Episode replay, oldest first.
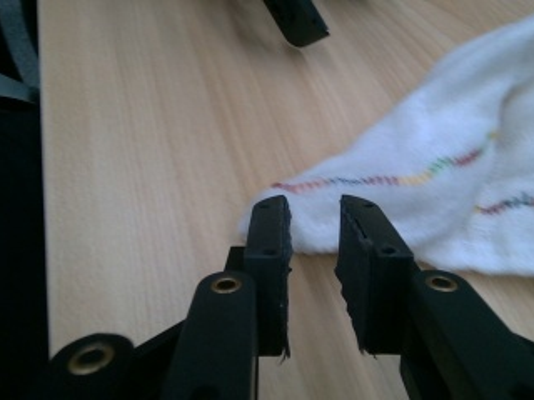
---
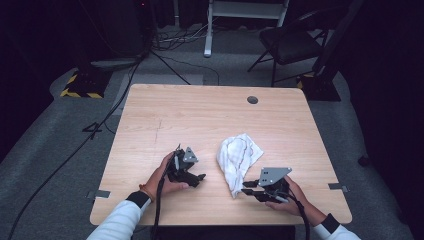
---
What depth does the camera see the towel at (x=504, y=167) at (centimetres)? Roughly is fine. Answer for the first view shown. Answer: 15
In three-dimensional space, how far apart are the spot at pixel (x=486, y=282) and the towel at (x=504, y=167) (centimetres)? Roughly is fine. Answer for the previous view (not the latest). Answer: 5
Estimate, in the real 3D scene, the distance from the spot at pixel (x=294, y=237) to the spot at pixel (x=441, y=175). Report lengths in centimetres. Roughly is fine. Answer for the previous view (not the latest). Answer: 6
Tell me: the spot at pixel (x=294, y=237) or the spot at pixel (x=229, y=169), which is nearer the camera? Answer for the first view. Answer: spot at pixel (x=294, y=237)
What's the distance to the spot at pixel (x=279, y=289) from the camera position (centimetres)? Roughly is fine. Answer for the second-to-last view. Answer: 7
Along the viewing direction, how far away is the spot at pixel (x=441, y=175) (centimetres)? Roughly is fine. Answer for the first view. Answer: 14
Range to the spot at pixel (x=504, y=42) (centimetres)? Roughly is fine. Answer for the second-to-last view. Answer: 15
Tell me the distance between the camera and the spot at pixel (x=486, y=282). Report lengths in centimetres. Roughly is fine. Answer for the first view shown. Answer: 14
